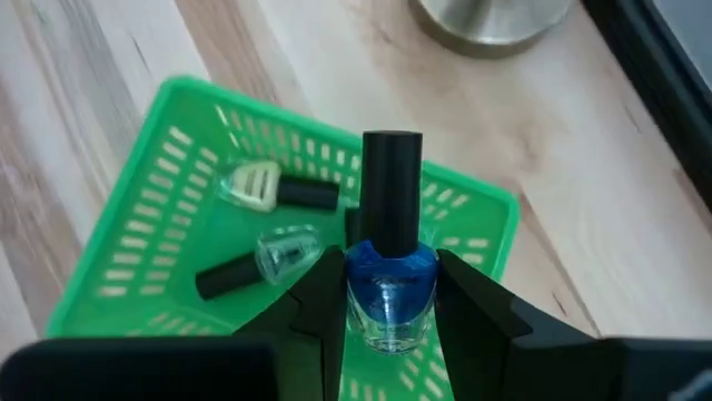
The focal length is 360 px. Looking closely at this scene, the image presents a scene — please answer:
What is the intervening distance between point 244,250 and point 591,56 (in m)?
0.234

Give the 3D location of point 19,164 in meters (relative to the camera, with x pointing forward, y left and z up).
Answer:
(0.189, 0.177, 0.020)

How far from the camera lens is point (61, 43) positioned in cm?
20.0

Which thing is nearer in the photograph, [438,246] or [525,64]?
[438,246]

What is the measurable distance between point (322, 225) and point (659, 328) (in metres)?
0.197

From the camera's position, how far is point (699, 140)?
208mm

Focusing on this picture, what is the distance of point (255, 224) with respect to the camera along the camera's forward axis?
0.190 m

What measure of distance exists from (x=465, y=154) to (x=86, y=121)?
21.0 centimetres

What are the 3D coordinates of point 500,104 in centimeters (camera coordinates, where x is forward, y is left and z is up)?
(21.0, -8.5, 5.7)

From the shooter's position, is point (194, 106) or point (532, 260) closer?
point (194, 106)

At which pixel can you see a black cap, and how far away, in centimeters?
(392, 191), 8.7 centimeters

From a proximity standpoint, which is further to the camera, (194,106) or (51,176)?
(51,176)

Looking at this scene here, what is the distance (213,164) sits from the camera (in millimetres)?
183

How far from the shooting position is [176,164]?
15.8cm

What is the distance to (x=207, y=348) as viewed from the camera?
3.5cm

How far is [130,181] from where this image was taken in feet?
0.447

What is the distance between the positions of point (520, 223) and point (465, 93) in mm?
81

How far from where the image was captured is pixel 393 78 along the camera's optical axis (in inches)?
8.19

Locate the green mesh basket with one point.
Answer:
(146,191)
